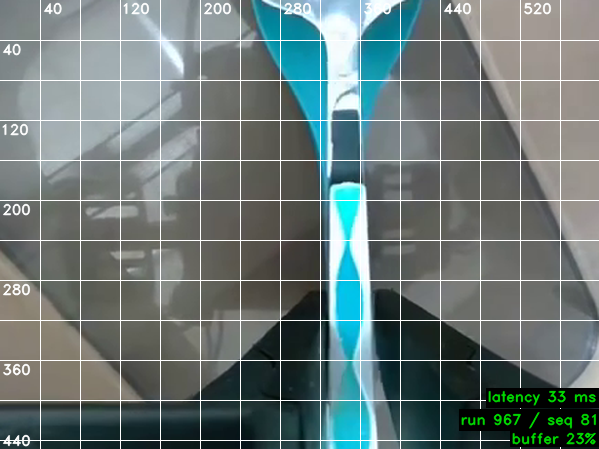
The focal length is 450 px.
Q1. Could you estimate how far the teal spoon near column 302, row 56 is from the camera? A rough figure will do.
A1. 90 millimeters

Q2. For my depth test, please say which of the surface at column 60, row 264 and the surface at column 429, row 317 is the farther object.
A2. the surface at column 60, row 264

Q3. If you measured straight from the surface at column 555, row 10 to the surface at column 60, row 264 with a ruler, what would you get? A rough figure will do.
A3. 134 millimeters

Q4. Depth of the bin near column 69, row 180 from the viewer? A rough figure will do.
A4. 104 millimeters

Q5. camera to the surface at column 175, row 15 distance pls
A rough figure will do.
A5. 97 millimeters

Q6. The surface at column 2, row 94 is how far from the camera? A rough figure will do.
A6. 97 millimeters

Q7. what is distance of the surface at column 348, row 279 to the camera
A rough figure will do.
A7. 86 millimeters

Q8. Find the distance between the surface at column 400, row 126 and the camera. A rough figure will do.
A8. 109 millimeters

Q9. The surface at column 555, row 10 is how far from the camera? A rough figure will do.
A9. 105 millimeters

